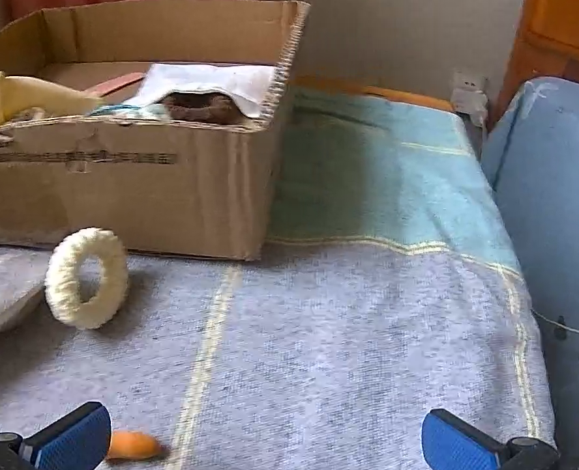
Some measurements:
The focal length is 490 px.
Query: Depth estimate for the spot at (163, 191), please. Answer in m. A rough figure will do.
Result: 0.21
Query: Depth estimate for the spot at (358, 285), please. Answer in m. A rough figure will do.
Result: 0.23
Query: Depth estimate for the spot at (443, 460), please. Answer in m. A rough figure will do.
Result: 0.11
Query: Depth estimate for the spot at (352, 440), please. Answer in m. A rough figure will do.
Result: 0.17
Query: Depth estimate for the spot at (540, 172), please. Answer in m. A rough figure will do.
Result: 0.78
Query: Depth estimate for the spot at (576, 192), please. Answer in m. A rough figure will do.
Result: 0.66
